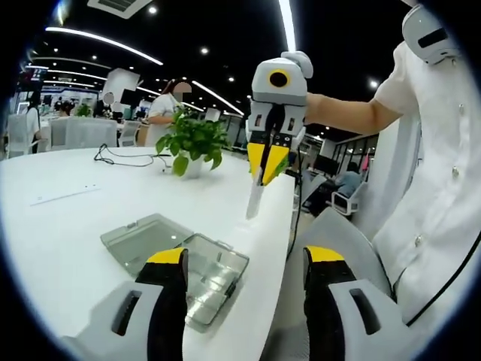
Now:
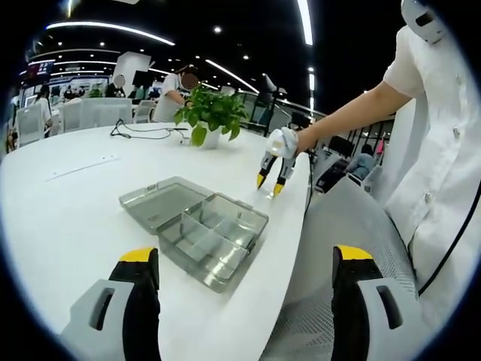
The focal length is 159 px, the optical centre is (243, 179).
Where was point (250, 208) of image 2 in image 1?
[230, 249]
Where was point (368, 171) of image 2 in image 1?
[354, 188]
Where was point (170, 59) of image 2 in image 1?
[157, 79]
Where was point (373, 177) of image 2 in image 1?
[360, 194]
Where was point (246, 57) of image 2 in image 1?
[231, 79]
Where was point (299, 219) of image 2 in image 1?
[282, 253]
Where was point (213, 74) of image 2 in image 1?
[199, 96]
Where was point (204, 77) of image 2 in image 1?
[190, 99]
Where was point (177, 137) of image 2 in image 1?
[160, 165]
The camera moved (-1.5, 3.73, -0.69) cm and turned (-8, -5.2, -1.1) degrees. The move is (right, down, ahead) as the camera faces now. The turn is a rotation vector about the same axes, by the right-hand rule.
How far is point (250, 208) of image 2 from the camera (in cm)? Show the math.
Same point in image 1: (230, 249)
Lens distortion: too large to triangulate
Estimated depth ≈ 29.7 cm
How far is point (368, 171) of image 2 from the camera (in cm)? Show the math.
Same point in image 1: (354, 188)
Lens distortion: too large to triangulate
Estimated depth ≈ 170.2 cm
